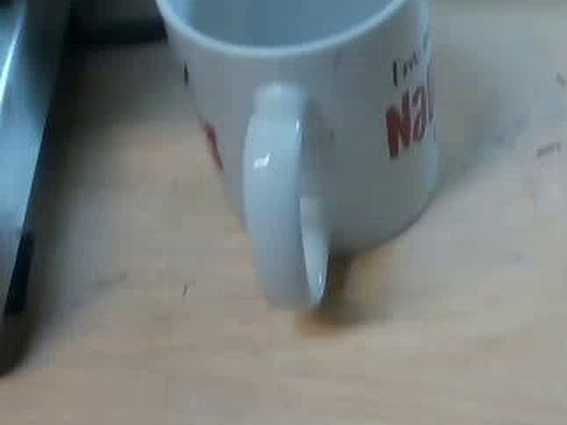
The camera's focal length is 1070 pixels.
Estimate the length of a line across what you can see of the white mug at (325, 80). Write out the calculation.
True span ≈ 7.5 cm
Endpoints: (202, 128), (430, 41)
Span in pixels = sqrt((430 - 202)^2 + (128 - 41)^2) = 244 px
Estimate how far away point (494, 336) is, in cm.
34.8
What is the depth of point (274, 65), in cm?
29.7
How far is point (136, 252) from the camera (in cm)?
38.5
